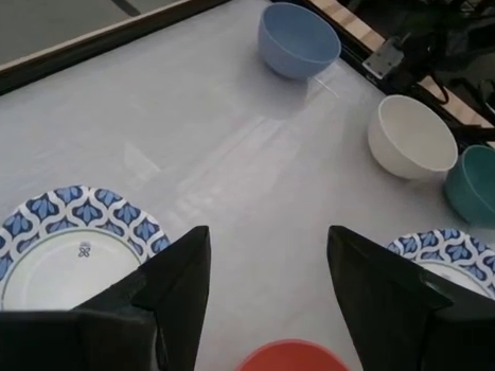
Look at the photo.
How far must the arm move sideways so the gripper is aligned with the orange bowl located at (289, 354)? Right: 41 mm
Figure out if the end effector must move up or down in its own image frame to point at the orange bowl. Down
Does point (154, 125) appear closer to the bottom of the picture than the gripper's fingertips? No
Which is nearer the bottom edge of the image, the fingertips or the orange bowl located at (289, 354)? The orange bowl located at (289, 354)
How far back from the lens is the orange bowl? About 334 mm
